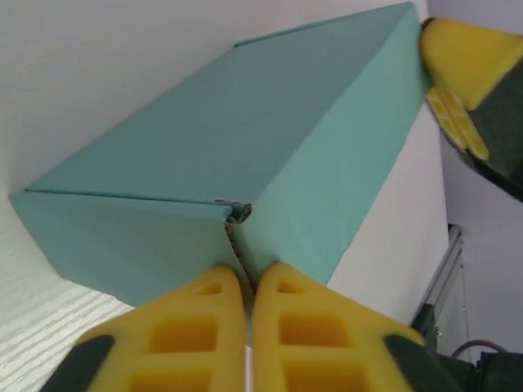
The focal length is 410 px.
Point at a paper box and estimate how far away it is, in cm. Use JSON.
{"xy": [256, 165], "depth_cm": 9.8}
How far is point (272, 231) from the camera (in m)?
0.089
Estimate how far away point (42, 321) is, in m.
0.150
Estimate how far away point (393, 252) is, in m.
0.450
